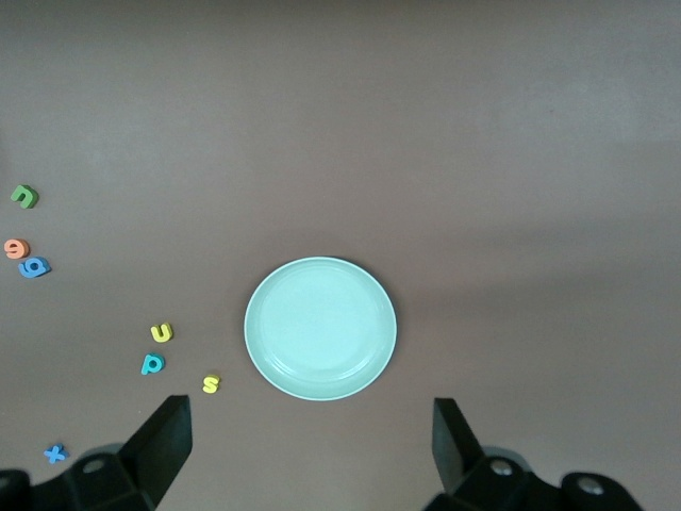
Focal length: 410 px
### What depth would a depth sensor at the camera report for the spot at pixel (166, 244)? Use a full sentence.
The distance from the camera to the spot at pixel (166, 244) comes out to 53.8 cm.

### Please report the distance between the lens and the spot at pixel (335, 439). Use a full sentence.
The spot at pixel (335, 439) appears at a camera distance of 59.5 cm.

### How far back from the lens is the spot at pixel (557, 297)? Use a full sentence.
The spot at pixel (557, 297) has a depth from the camera of 54.9 cm.

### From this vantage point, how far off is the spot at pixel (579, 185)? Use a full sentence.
Looking through the camera, the spot at pixel (579, 185) is about 51.9 cm away.

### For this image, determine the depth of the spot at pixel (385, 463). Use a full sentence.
By my estimate, the spot at pixel (385, 463) is 60.3 cm from the camera.

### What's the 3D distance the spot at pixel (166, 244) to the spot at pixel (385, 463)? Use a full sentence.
distance from the spot at pixel (166, 244) to the spot at pixel (385, 463) is roughly 44.0 cm

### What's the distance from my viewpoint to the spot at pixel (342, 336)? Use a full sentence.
The camera sees the spot at pixel (342, 336) at a depth of 55.8 cm.

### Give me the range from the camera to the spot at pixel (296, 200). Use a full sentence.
The range from the camera to the spot at pixel (296, 200) is 52.5 cm.

